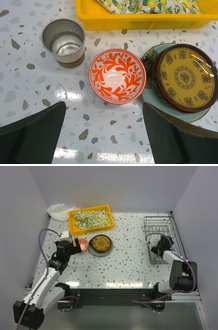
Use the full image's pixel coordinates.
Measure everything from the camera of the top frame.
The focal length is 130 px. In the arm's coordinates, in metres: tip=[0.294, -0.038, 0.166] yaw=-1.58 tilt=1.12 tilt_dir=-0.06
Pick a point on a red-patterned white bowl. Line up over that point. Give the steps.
Red-patterned white bowl: pixel (117, 76)
Going straight down, the gripper lands at: (99, 112)
Offset right in the image: about 0.039 m
Offset up in the image: about 0.081 m
Image right, in the arm's axes = (cos(yaw), sin(yaw)) = (cos(-1.58), sin(-1.58)) = (-0.009, -1.000)
Image up, in the arm's axes = (-sin(yaw), cos(yaw)) = (1.000, -0.009)
Move = offset right * image right + offset up * image up = 0.039 * (-0.009, -1.000) + 0.081 * (1.000, -0.009) = (0.081, -0.040) m
Goal = tip + move = (0.294, -0.038) + (0.081, -0.040) = (0.375, -0.078) m
Length of the move = sqrt(0.081^2 + (-0.040)^2) = 0.090 m
Lined up to begin with (within 0.02 m)? 0.090 >= 0.02, so no
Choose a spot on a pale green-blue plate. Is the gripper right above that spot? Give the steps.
Pale green-blue plate: pixel (149, 99)
Going straight down, the gripper lands at: (99, 112)
Offset right in the image: about 0.113 m
Offset up in the image: about 0.030 m
Image right, in the arm's axes = (cos(yaw), sin(yaw)) = (cos(-1.58), sin(-1.58)) = (-0.009, -1.000)
Image up, in the arm's axes = (-sin(yaw), cos(yaw)) = (1.000, -0.009)
Move = offset right * image right + offset up * image up = 0.113 * (-0.009, -1.000) + 0.030 * (1.000, -0.009) = (0.029, -0.113) m
Goal = tip + move = (0.294, -0.038) + (0.029, -0.113) = (0.323, -0.151) m
Length of the move = sqrt(0.029^2 + (-0.113)^2) = 0.117 m
Lined up (within 0.02 m)? 0.117 >= 0.02, so no
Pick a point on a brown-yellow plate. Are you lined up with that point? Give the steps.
Brown-yellow plate: pixel (185, 77)
Going straight down, the gripper lands at: (99, 112)
Offset right in the image: about 0.189 m
Offset up in the image: about 0.075 m
Image right, in the arm's axes = (cos(yaw), sin(yaw)) = (cos(-1.58), sin(-1.58)) = (-0.009, -1.000)
Image up, in the arm's axes = (-sin(yaw), cos(yaw)) = (1.000, -0.009)
Move = offset right * image right + offset up * image up = 0.189 * (-0.009, -1.000) + 0.075 * (1.000, -0.009) = (0.073, -0.190) m
Goal = tip + move = (0.294, -0.038) + (0.073, -0.190) = (0.367, -0.228) m
Length of the move = sqrt(0.073^2 + (-0.190)^2) = 0.204 m
Lined up (within 0.02 m)? 0.204 >= 0.02, so no
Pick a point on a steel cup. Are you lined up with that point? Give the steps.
Steel cup: pixel (63, 39)
Going straight down, the gripper lands at: (99, 112)
Offset right in the image: about -0.085 m
Offset up in the image: about 0.161 m
Image right, in the arm's axes = (cos(yaw), sin(yaw)) = (cos(-1.58), sin(-1.58)) = (-0.009, -1.000)
Image up, in the arm's axes = (-sin(yaw), cos(yaw)) = (1.000, -0.009)
Move = offset right * image right + offset up * image up = -0.085 * (-0.009, -1.000) + 0.161 * (1.000, -0.009) = (0.162, 0.084) m
Goal = tip + move = (0.294, -0.038) + (0.162, 0.084) = (0.456, 0.046) m
Length of the move = sqrt(0.162^2 + 0.084^2) = 0.182 m
Lined up (within 0.02 m)? 0.182 >= 0.02, so no
